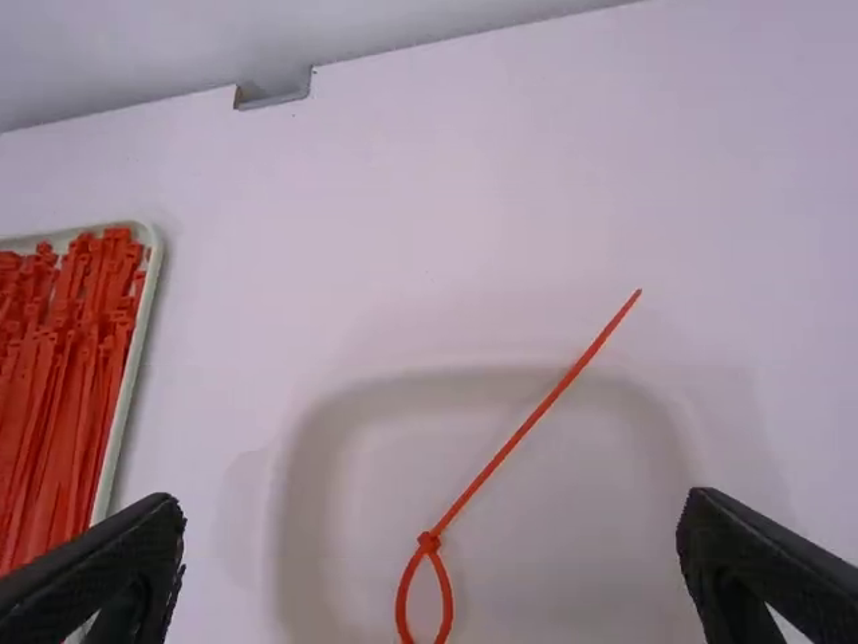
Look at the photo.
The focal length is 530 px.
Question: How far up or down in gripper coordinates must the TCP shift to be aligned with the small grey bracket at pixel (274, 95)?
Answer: 57 mm up

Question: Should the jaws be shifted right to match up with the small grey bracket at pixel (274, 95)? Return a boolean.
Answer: False

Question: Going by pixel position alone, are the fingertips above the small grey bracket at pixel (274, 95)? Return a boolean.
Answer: False

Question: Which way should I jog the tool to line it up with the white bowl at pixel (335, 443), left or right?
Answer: Left

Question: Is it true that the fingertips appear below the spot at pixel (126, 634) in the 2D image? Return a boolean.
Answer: False

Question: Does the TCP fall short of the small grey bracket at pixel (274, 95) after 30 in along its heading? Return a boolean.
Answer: False

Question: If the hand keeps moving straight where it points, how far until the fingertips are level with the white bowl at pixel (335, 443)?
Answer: 149 mm

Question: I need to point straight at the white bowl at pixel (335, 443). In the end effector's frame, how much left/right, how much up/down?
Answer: 51 mm left, 100 mm down

